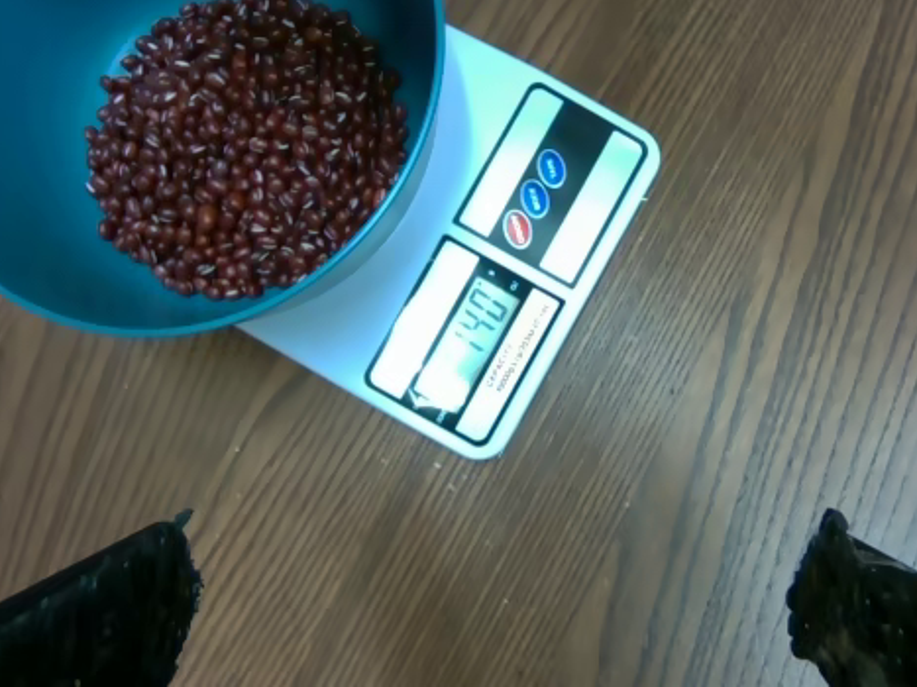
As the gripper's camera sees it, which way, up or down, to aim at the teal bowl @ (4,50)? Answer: Camera frame says up.
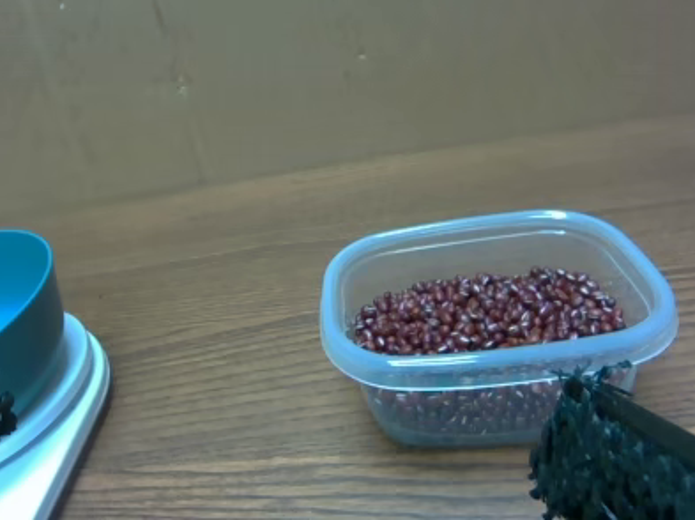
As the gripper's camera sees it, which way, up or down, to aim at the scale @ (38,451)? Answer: Camera frame says down.
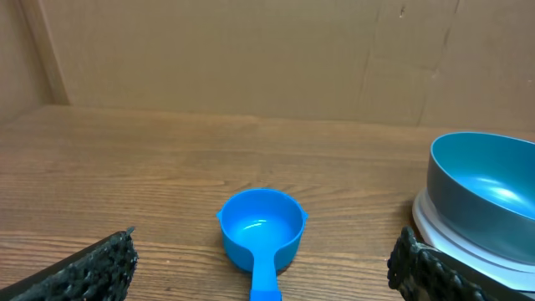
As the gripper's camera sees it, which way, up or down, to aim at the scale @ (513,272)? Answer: Camera frame says down.
